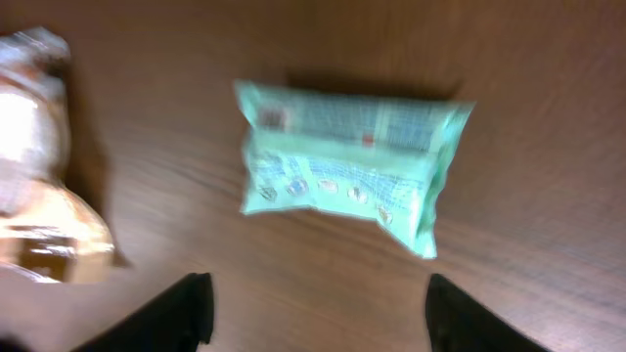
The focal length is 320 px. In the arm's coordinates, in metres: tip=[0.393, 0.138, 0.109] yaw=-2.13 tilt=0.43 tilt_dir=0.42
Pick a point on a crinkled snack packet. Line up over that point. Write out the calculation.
Crinkled snack packet: at (348, 154)
Going straight down, the gripper lands at: (369, 206)
Gap right in the picture ≈ -0.010 m
Gap up in the picture ≈ 0.031 m
Picture right, in the arm's axes = (cos(yaw), sin(yaw)) = (cos(-2.13), sin(-2.13)) = (-0.531, -0.848)
Picture up, in the arm's axes = (-sin(yaw), cos(yaw)) = (0.848, -0.531)
Move = gap right * picture right + gap up * picture up = -0.010 * (-0.531, -0.848) + 0.031 * (0.848, -0.531) = (0.032, -0.008) m
New position = tip + move = (0.393, 0.138) + (0.032, -0.008) = (0.425, 0.130) m
Length of the move = sqrt(0.032^2 + (-0.008)^2) = 0.033 m
Lined up already (within 0.02 m)? 0.033 >= 0.02, so no
